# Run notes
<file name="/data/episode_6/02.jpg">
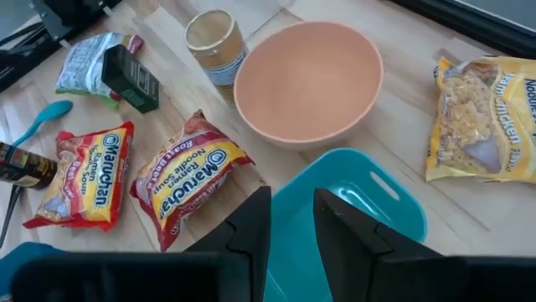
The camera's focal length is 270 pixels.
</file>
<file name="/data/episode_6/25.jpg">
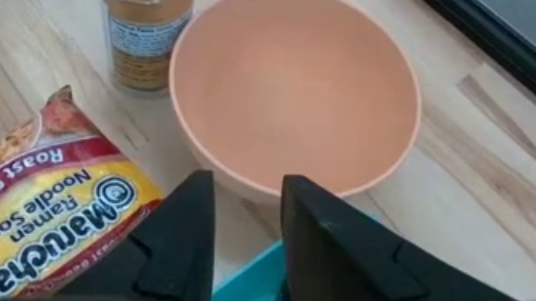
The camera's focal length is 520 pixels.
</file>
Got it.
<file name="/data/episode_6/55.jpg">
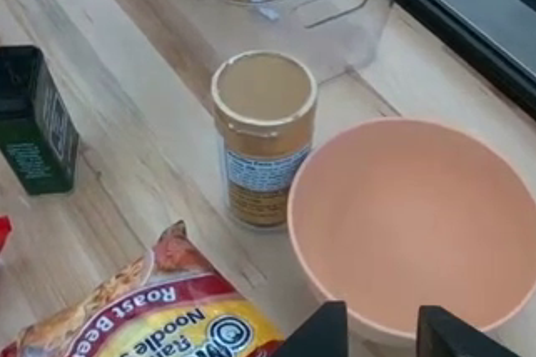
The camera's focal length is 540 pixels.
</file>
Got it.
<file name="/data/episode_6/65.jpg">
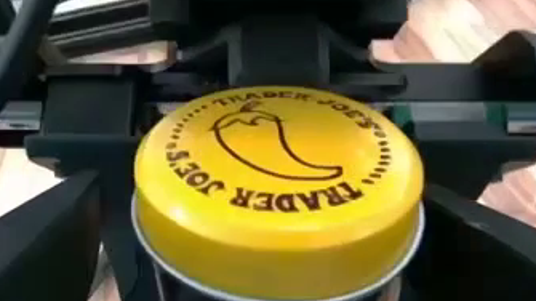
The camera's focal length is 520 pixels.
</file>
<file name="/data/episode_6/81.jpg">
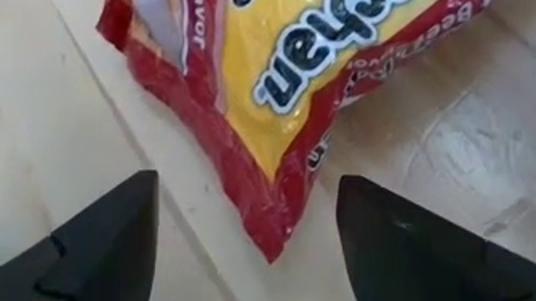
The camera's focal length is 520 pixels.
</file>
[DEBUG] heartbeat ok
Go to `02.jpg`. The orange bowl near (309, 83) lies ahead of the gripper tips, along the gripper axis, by 250 millimeters.
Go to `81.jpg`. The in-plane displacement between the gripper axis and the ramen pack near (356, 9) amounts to 25 millimeters right and 34 millimeters up.
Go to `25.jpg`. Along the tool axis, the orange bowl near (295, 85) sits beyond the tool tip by 256 millimeters.
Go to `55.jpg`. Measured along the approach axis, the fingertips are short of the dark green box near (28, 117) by 222 millimeters.
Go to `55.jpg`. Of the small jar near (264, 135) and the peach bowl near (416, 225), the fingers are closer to the small jar.
